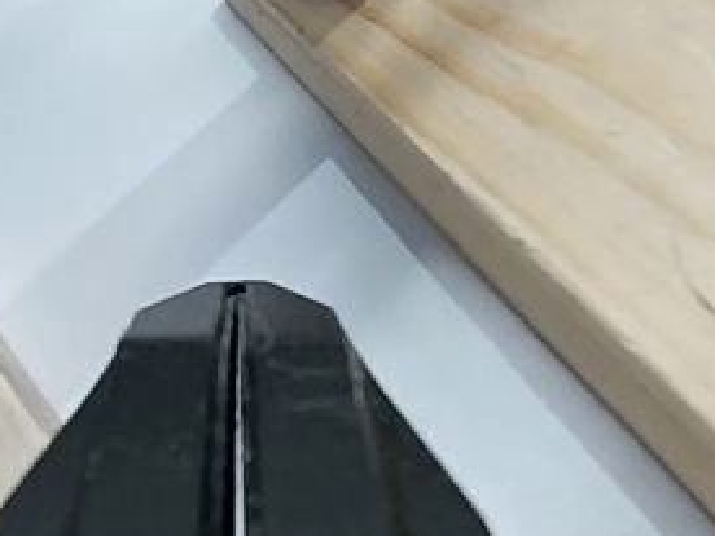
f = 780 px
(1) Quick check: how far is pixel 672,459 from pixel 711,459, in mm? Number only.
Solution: 11
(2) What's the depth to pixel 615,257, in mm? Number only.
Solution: 117
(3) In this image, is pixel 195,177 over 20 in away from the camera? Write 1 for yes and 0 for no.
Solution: 0
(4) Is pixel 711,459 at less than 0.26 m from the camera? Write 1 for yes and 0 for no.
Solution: 1
